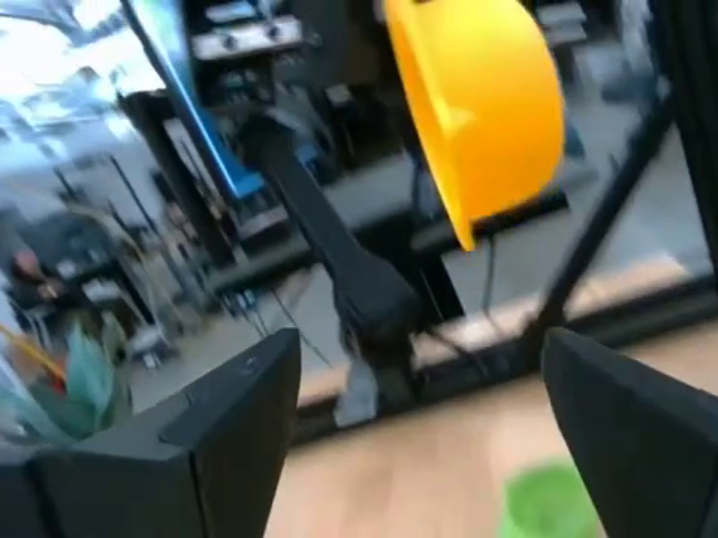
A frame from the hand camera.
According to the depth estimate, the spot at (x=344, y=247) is 52.7cm from the camera.
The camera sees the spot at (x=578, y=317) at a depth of 54.9cm.
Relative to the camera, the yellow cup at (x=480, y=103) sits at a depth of 12.3cm.
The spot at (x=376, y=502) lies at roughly 45.2cm from the camera.
